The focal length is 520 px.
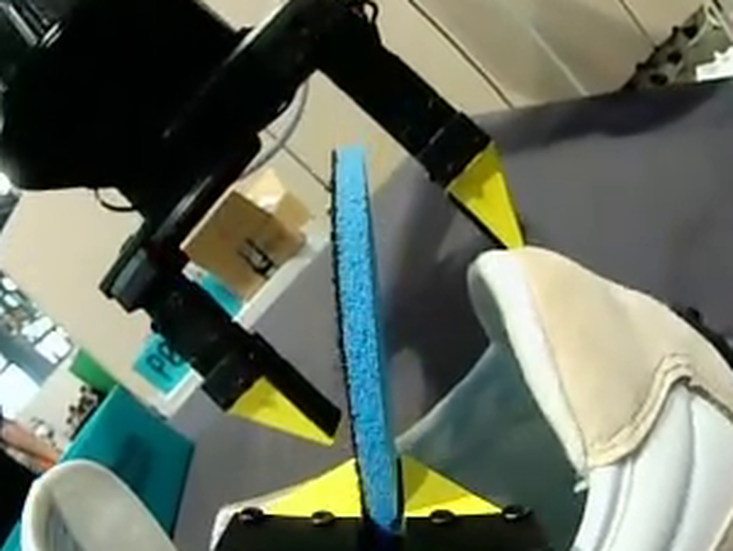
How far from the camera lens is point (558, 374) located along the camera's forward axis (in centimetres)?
7.6

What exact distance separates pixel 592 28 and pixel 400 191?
6.005 feet

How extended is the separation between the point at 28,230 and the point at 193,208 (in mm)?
2662

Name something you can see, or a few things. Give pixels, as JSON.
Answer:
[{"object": "insole", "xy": [354, 298]}]

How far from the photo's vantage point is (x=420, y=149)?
0.154 meters

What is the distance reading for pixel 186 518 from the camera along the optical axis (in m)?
0.497

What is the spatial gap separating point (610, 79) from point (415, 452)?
2.441 m

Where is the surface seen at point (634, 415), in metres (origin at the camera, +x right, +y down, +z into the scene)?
(0.043, 0.023, 0.073)

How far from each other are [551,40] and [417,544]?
2339 millimetres

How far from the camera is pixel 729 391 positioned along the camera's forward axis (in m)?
0.083

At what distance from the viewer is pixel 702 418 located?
0.254 feet

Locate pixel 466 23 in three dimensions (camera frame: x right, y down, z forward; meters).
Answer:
(0.409, -1.047, 1.930)

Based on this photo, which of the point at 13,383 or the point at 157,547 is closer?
the point at 157,547

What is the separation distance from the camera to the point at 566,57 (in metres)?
2.026

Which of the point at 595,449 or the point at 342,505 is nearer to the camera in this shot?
the point at 595,449

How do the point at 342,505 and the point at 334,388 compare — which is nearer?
the point at 342,505

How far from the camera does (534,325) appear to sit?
80mm

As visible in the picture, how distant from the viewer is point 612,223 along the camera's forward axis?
0.290 m
